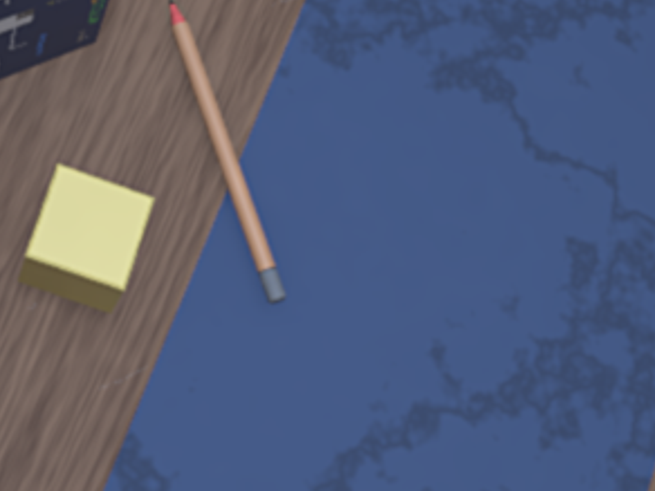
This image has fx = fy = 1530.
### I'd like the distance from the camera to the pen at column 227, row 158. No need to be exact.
around 0.69 meters

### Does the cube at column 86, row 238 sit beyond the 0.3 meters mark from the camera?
yes

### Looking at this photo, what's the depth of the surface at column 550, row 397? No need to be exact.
around 0.71 meters

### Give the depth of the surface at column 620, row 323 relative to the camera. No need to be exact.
around 0.73 meters

